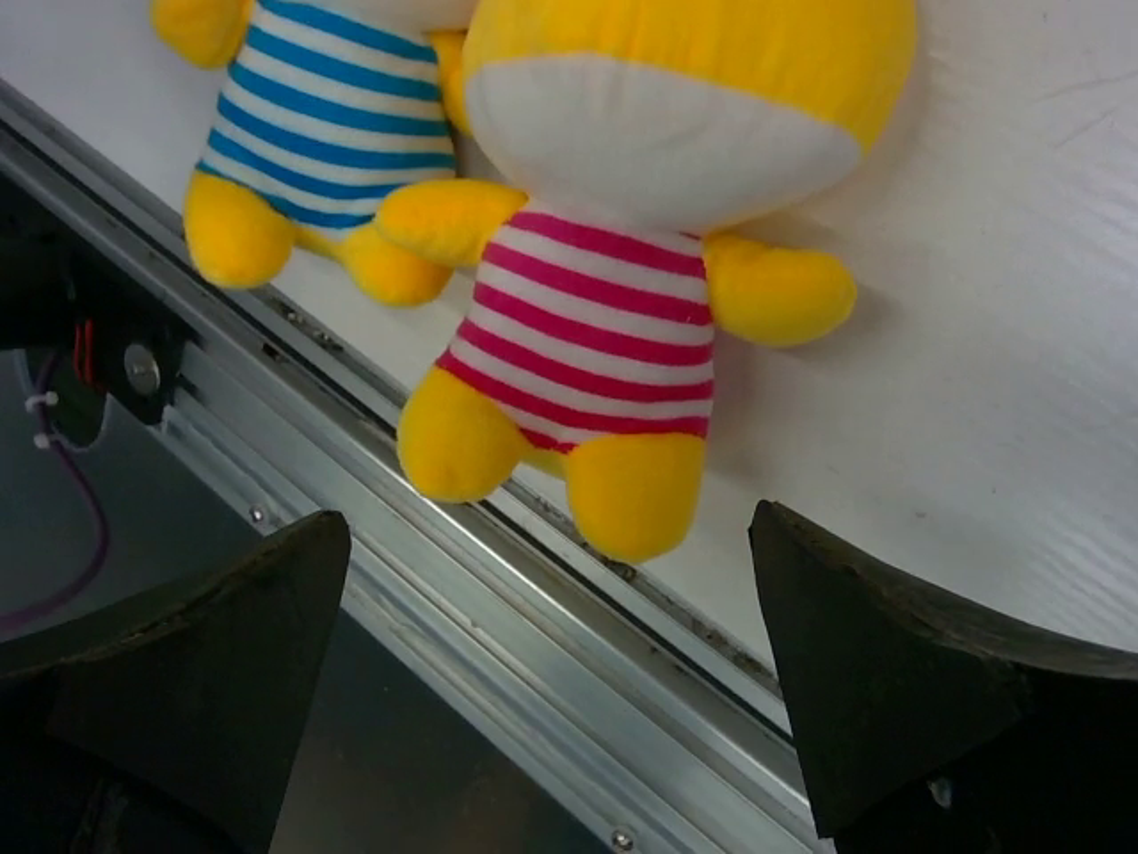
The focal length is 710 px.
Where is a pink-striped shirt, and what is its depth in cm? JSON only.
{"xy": [587, 333], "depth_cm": 19.1}
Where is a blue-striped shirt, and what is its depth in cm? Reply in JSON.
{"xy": [329, 107], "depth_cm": 21.6}
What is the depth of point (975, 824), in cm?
7.0
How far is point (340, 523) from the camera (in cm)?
14.7
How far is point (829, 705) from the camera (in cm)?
10.5
